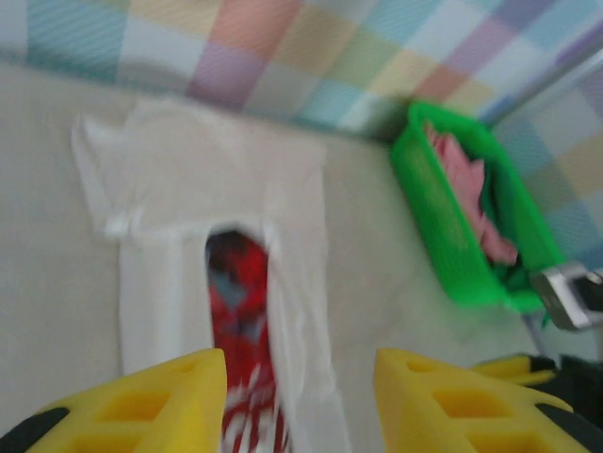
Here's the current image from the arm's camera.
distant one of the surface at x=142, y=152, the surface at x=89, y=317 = The surface at x=142, y=152
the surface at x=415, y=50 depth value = 529 mm
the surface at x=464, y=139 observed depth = 718 mm
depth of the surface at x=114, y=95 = 419 mm
